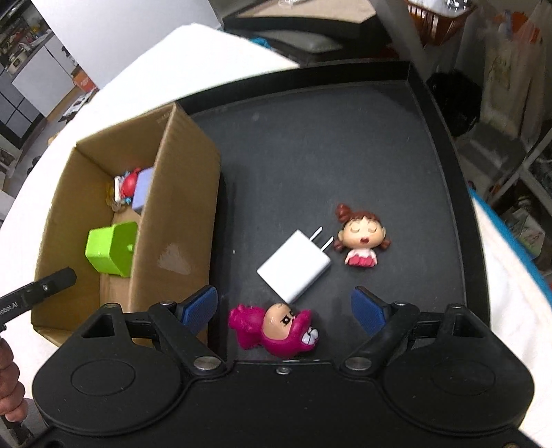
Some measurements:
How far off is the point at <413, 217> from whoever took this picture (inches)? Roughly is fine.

8 in.

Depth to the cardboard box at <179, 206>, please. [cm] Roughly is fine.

17 cm.

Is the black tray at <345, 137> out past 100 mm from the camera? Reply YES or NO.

YES.

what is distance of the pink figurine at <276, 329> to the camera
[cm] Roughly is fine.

17 cm.

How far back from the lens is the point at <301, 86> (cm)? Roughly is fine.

27 cm.

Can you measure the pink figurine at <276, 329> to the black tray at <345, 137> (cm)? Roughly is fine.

19 cm.

